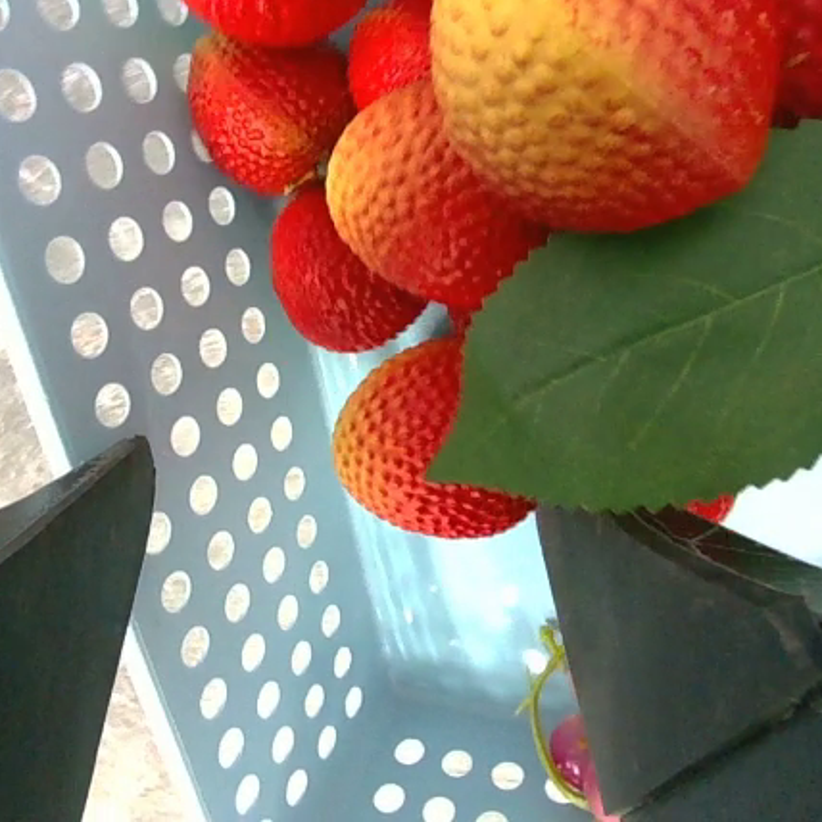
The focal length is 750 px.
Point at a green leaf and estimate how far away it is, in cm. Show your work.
Location: (676, 362)
Edge pixels: (655, 230), (774, 479)
Span in pixels = √((774 - 655)² + (479 - 230)²) = 276 px
True span ≈ 3.0 cm
Depth = focal length · true span / span in pixels = 750 · 3.0 / 276 = 8.2 cm
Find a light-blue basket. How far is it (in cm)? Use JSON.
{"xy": [335, 663], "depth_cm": 21.3}
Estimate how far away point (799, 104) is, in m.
0.088
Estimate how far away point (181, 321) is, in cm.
15.4
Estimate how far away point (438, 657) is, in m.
0.224
